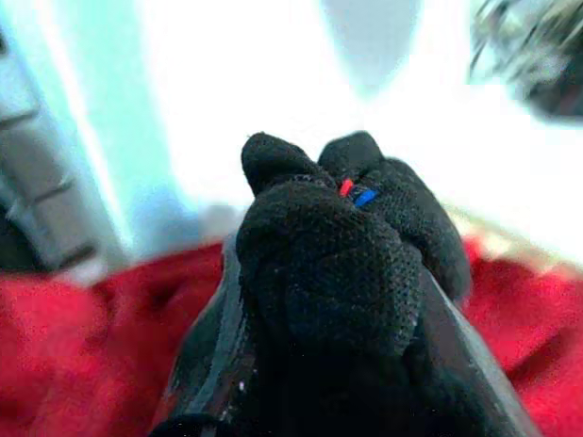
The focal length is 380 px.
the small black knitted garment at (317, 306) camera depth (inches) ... 2.3
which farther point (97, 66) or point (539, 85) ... point (539, 85)
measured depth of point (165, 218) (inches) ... 9.9
